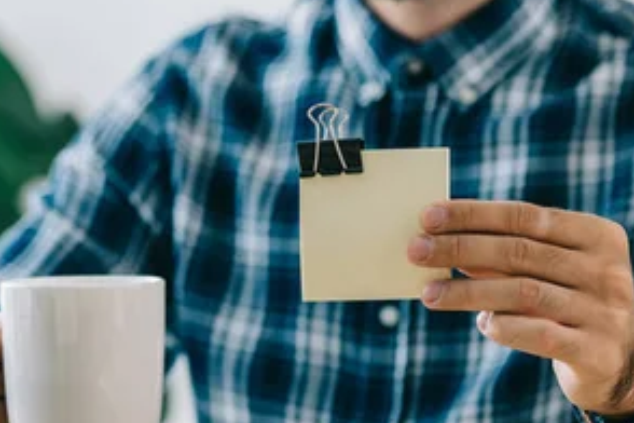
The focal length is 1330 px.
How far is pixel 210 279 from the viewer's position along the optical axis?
162 cm

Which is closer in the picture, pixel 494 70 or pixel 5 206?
pixel 494 70

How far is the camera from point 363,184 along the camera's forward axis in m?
0.87

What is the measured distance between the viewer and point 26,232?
162 cm

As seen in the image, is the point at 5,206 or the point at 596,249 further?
the point at 5,206

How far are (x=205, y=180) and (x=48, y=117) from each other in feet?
4.55

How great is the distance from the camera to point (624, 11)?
1.66 metres

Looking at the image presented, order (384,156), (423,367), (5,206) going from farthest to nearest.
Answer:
(5,206) > (423,367) > (384,156)

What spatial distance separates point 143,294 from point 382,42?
80cm

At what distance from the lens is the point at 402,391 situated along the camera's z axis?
150 centimetres

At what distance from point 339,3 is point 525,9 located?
24 centimetres

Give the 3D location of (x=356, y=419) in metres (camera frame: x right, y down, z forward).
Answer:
(0.05, 0.24, 1.52)

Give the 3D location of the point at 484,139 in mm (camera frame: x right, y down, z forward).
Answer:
(195, -84, 1569)

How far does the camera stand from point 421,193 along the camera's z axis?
0.87m

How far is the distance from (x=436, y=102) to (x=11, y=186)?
1509 mm

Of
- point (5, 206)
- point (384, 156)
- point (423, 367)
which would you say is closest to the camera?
point (384, 156)

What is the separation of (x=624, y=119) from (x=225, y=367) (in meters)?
0.55

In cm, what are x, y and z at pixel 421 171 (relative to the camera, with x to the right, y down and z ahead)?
(7, -3, 87)

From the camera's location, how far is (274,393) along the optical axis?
5.12ft

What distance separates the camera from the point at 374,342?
1.52m

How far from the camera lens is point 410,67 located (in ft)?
5.27

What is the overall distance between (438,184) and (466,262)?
6 cm

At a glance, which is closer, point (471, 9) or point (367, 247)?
point (367, 247)
